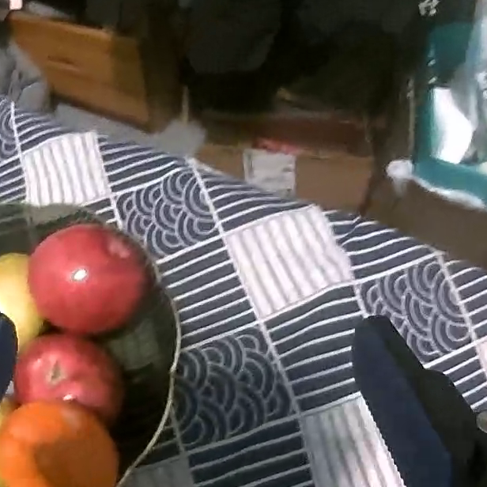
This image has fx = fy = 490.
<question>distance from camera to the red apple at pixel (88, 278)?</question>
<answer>28.0 centimetres</answer>
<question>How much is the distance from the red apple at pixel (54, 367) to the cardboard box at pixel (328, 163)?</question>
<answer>53.3 centimetres</answer>
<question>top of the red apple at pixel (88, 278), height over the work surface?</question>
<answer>6.0 centimetres</answer>
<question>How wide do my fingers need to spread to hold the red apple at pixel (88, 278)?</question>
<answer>7.5 centimetres</answer>
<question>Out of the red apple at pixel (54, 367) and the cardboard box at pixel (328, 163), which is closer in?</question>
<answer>the red apple</answer>
